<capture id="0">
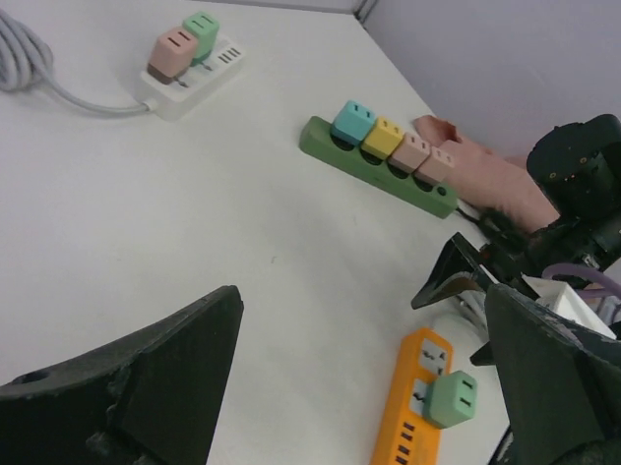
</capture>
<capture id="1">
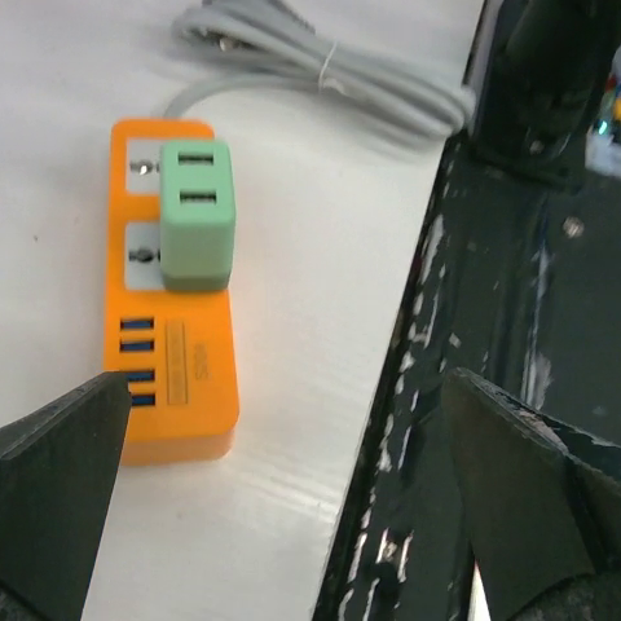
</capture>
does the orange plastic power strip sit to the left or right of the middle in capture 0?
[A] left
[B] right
[B] right
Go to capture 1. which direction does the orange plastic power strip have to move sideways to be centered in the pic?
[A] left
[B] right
[B] right
